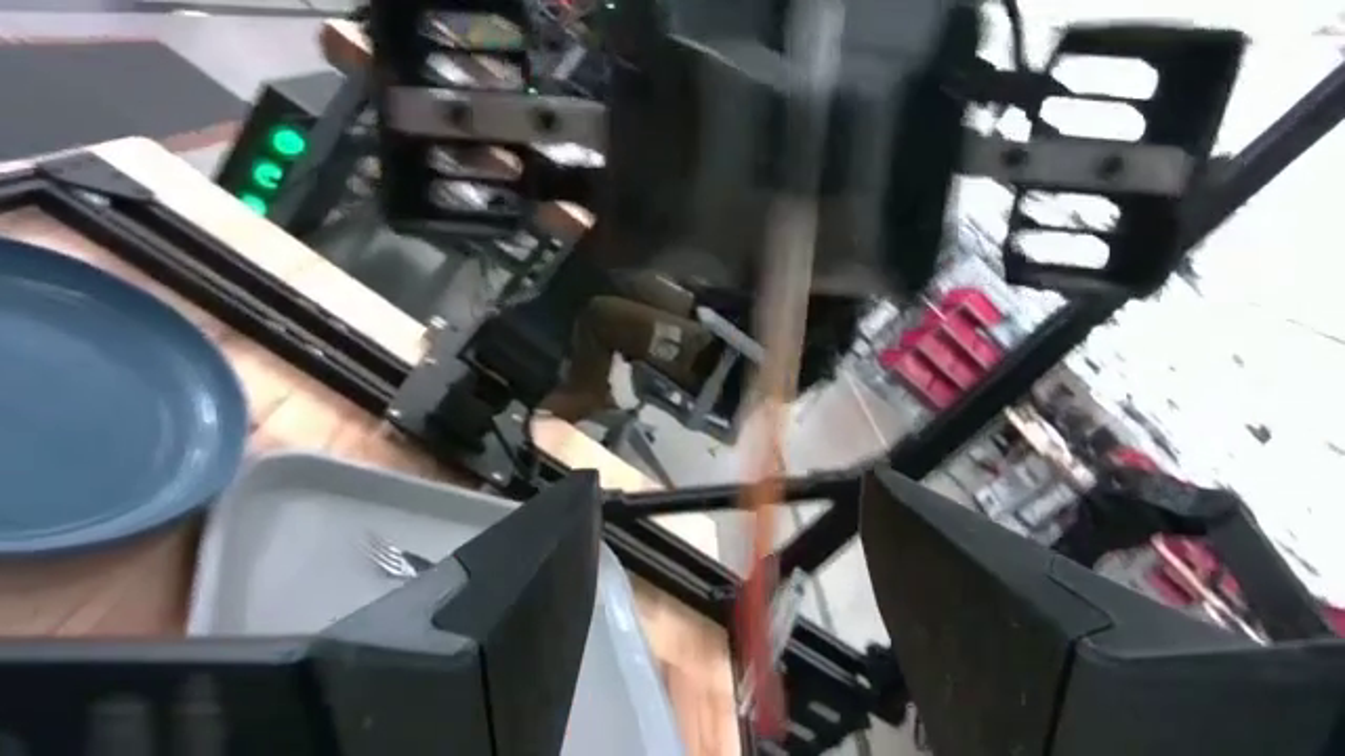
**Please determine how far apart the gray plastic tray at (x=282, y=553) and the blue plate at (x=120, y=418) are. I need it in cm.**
13.6 cm

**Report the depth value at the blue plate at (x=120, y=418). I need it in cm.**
44.3 cm

